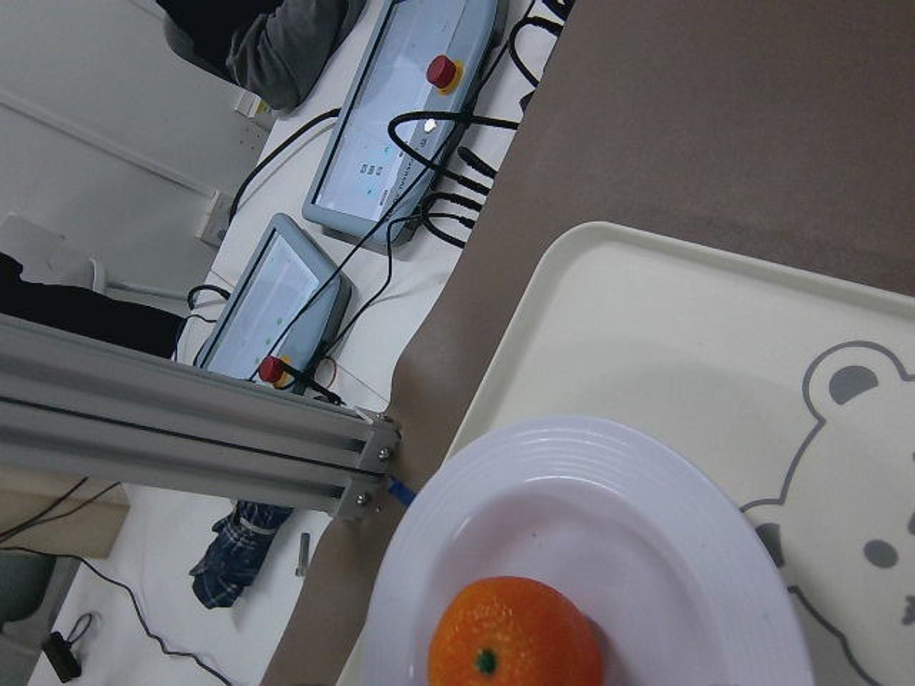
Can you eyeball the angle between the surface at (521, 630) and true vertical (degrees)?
47
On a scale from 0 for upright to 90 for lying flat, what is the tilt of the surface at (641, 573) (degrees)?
78
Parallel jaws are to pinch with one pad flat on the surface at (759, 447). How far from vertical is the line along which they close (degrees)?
1
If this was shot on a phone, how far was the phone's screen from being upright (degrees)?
42
